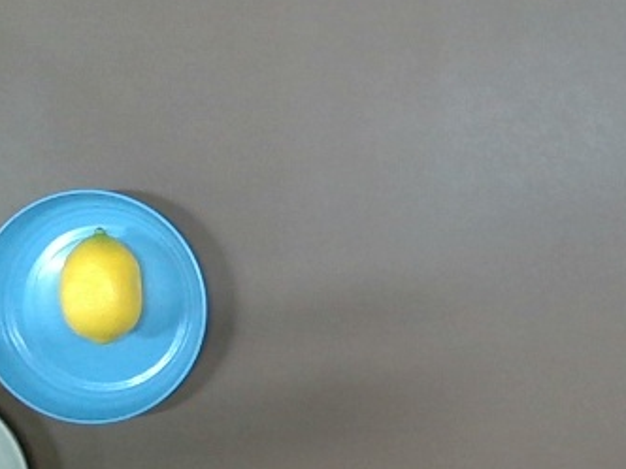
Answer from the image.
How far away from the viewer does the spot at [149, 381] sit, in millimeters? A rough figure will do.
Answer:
653
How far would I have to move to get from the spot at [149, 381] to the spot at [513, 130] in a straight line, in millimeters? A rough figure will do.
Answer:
379
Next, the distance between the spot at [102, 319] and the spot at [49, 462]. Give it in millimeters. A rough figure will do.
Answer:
169
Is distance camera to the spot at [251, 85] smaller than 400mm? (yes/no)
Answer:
no
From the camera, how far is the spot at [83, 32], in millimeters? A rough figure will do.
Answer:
661
